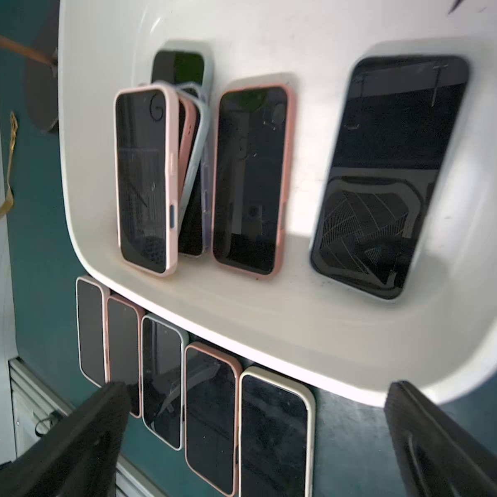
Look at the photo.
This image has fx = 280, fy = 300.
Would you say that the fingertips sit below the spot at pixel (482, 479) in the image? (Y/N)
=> N
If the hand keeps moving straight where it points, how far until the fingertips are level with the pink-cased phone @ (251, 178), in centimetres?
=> 18.1
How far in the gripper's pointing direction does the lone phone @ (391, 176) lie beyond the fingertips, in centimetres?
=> 13.0
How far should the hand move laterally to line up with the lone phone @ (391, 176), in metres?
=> right by 0.096
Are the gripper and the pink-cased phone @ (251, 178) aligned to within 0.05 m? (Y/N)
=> Y
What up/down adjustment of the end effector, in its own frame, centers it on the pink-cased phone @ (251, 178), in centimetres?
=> up by 2.6
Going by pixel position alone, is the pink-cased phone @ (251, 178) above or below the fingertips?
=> above
